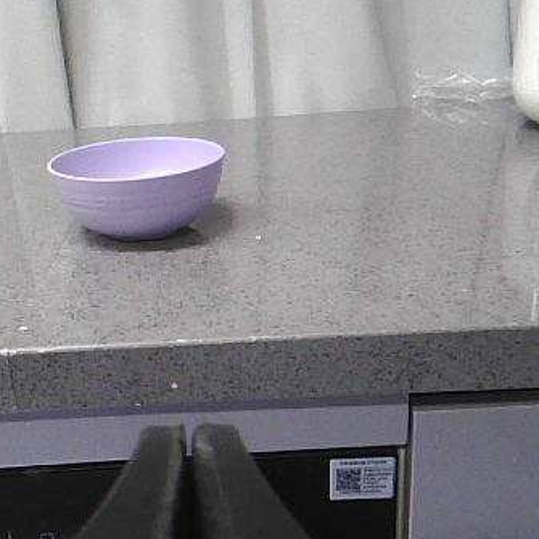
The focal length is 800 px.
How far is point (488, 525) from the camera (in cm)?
49.5
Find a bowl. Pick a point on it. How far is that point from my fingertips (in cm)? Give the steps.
Where the fingertips would meet: pixel (188, 486), depth ≈ 12.0 cm
Bowl: pixel (144, 189), depth ≈ 54.0 cm
Forward = object depth − fingertip depth = 54.0 − 12.0 = 42.0 cm
Right of the fingertips ≈ -3.0 cm
Down from the fingertips ≈ -9.6 cm
Distance = √(forward² + right² + down²) = √(42.0² + (-3.0)² + (-9.6)²) = 43.2 cm
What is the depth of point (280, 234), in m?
0.585
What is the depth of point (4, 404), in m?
0.450
